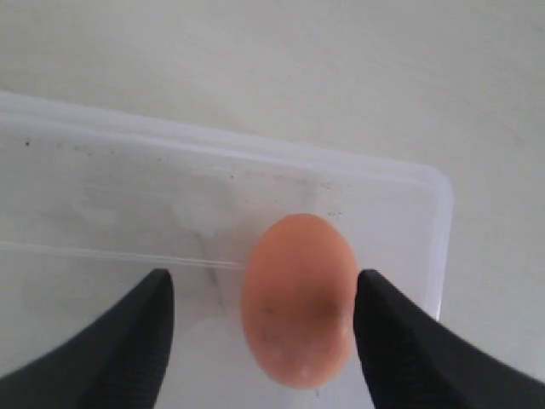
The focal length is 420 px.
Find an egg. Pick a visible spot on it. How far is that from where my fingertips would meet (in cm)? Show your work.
Where the fingertips would meet: at (269, 298), depth ≈ 12.0 cm
Egg: at (299, 298), depth ≈ 13.0 cm
Ahead = object depth - fingertip depth = 13.0 - 12.0 = 1.0 cm
Right of the fingertips ≈ 0.9 cm
Down from the fingertips ≈ 0.3 cm
Distance = √(ahead² + right² + down²) = √(1.0² + 0.9² + 0.3²) = 1.4 cm
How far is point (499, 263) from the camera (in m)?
0.202
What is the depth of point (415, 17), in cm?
19.3
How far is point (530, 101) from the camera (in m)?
0.209
